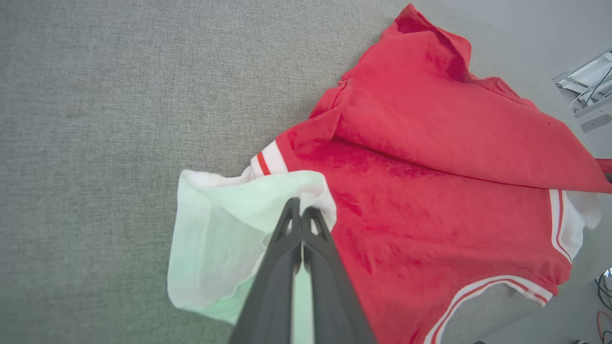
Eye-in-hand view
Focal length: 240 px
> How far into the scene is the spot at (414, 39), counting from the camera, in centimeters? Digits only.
21.6
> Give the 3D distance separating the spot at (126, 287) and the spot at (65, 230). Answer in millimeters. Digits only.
42
